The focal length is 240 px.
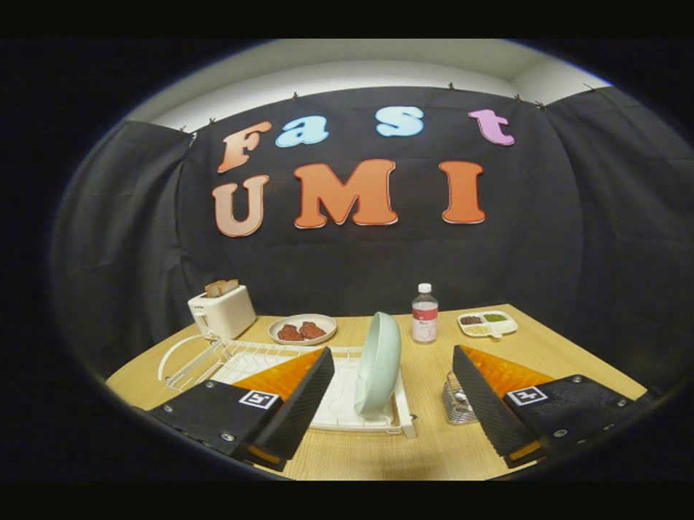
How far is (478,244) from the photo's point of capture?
0.69 metres

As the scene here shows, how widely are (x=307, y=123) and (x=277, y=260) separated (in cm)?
58.1

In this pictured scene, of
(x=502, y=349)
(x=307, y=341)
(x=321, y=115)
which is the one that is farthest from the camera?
(x=321, y=115)

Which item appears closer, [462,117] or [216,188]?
[462,117]

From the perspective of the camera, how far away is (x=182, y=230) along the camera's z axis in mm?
833

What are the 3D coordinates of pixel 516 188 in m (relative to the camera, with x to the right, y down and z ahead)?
(0.577, -0.300, 0.637)

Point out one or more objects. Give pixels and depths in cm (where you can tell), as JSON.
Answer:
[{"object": "round dish", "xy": [303, 329], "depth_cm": 64.7}, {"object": "white dish rack", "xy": [343, 404], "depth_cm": 33.6}, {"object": "white toaster", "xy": [223, 310], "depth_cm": 58.9}, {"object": "clear bottle", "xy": [424, 313]}, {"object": "small wire mesh basket", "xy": [458, 401]}, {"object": "pale green plate", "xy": [379, 362]}]

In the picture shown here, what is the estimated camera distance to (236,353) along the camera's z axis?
0.53 m

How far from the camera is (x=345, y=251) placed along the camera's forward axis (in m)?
0.76

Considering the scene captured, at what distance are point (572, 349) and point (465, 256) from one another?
481 millimetres

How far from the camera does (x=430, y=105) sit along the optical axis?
63.7 centimetres

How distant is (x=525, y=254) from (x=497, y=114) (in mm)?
643

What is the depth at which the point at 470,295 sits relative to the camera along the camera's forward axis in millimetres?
720

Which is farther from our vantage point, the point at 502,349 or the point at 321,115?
the point at 321,115

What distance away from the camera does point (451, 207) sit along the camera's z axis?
68.9cm

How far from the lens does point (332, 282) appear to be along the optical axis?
78.7cm

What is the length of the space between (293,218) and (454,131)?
0.66 m

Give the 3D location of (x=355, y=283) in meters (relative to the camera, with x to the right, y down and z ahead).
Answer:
(0.026, 0.088, 0.774)
